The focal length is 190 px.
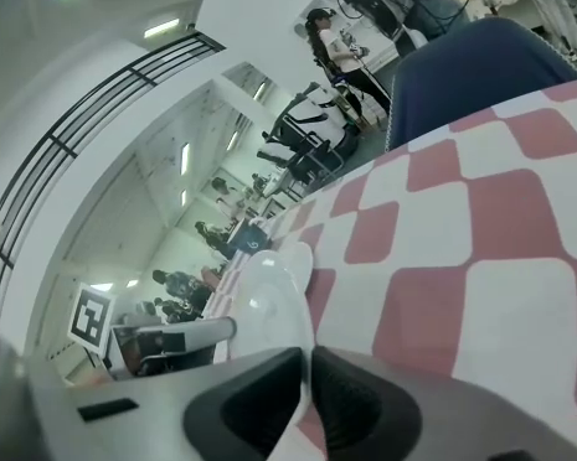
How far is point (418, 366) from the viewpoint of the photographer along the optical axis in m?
0.085

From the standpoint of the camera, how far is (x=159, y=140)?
2.788 metres

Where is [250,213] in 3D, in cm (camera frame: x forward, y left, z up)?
(260.9, 53.4, 23.6)

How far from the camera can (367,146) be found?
2.185 m

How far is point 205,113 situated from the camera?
3558 mm

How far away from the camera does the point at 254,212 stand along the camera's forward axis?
2625 millimetres

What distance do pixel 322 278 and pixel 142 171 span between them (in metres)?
3.823

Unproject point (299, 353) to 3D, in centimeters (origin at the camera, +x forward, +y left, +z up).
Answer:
(9.1, -0.5, -6.9)

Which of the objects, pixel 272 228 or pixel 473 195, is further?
pixel 272 228

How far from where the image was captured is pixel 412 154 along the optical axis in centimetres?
22.4

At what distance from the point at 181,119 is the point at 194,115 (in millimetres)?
389

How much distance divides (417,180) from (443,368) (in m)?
0.194

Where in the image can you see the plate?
(273,291)

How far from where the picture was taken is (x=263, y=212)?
8.678ft

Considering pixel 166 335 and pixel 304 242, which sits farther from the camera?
pixel 304 242

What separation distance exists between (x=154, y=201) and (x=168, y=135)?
157.0cm

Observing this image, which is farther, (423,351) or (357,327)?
(357,327)

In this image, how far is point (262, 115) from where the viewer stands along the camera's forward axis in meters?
2.917
